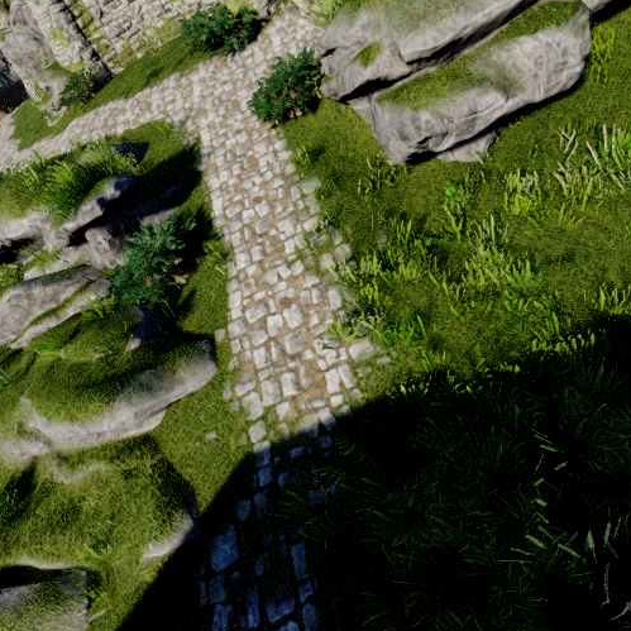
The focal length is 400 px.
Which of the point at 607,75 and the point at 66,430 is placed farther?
the point at 607,75

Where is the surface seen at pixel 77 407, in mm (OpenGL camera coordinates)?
(-3462, -1328, -6088)

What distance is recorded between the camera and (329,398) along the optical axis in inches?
224

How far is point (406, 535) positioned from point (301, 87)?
8.52 meters

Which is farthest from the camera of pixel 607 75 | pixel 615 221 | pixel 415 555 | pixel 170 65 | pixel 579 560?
pixel 170 65

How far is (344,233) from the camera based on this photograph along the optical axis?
7002 mm

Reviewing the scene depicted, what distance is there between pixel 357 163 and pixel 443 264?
10.4ft

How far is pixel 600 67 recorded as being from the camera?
6.62 m

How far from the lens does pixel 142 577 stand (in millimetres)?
5456

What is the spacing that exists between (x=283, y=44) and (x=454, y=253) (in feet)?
28.6

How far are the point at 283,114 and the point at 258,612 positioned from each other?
9.43 meters

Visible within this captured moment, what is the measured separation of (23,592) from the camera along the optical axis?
5721mm

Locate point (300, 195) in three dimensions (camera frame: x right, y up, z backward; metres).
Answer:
(-0.30, 2.40, -7.91)

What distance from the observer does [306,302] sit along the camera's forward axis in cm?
663

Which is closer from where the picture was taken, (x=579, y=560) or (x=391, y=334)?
(x=579, y=560)

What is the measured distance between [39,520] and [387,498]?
5303 mm

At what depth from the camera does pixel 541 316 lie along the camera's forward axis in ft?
16.9

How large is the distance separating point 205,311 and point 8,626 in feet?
15.8

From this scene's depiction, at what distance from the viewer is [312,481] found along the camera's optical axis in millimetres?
5253

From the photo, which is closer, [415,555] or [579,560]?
[579,560]

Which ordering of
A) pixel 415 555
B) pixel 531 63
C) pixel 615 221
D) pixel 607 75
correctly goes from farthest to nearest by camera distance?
pixel 607 75, pixel 531 63, pixel 615 221, pixel 415 555

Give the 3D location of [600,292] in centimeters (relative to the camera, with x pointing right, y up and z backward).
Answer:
(360, 30, -502)

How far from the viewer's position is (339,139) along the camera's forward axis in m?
8.42
